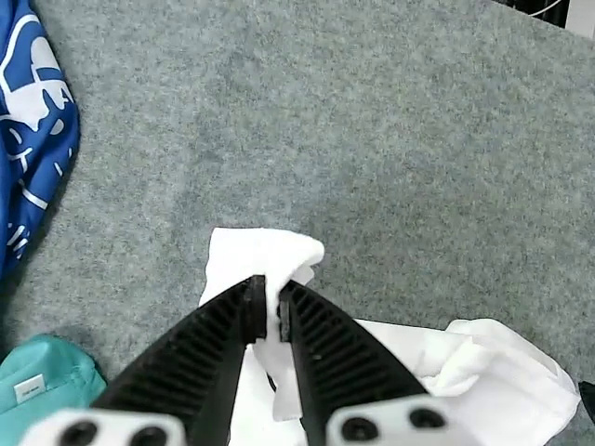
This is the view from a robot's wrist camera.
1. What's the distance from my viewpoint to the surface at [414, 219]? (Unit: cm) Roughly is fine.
30
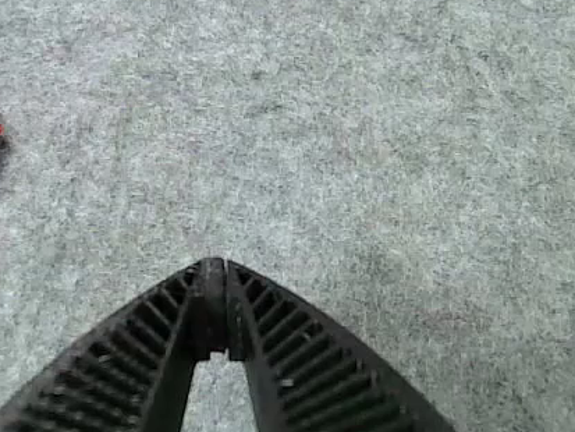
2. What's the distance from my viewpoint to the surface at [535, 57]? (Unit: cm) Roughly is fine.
20
